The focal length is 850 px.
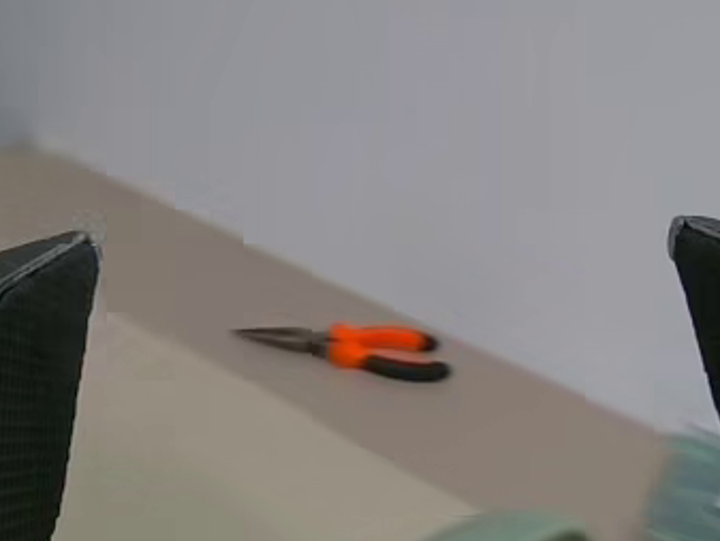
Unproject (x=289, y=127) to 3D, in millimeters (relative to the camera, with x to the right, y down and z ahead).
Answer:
(-62, -126, 736)

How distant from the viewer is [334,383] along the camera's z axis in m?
0.60

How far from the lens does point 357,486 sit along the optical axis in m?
0.50

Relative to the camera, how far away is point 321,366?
2.032ft

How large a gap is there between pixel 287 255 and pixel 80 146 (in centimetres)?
25.8

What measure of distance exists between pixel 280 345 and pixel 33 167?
0.41 metres

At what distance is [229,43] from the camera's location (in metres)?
0.74

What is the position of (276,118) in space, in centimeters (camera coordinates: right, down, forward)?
(-7.4, -13.5, 74.1)

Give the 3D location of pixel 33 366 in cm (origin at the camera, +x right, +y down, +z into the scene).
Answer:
(-3.0, 0.9, 7.7)

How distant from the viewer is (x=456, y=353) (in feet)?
2.25

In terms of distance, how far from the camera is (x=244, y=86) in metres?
0.75

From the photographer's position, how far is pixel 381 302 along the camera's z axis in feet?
2.43

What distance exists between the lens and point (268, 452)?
50.9 centimetres

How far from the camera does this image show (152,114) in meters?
0.80
